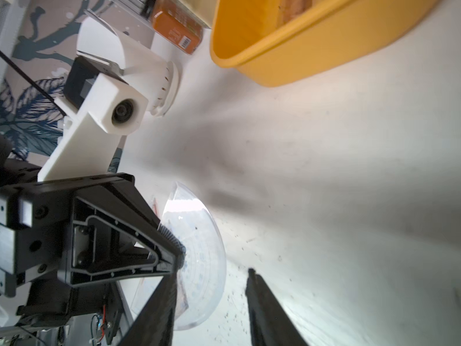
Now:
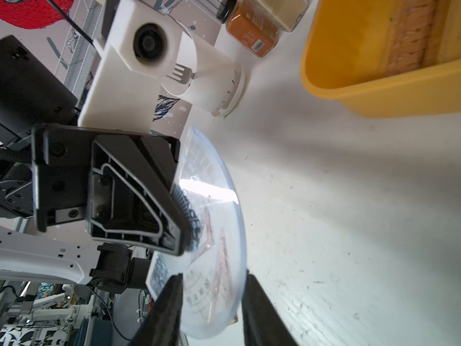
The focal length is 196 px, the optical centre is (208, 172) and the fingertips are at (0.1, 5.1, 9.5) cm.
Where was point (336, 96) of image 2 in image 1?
[238, 61]
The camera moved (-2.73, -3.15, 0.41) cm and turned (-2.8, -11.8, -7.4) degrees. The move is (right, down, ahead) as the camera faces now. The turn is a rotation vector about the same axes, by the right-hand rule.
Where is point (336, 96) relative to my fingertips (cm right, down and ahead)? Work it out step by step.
Same point in image 1: (238, 61)
Lens distortion: small, but non-square pixels can throw off triangulation
Depth ≈ 14.1 cm
Right of the camera ≈ 9.2 cm
Down from the camera ≈ -5.1 cm
From the fingertips = (right, down, depth) − fingertips = (9.2, -5.1, 14.1) − (0.1, 5.1, 9.5) = (9.1, -10.2, 4.6) cm
Between the fingers? no
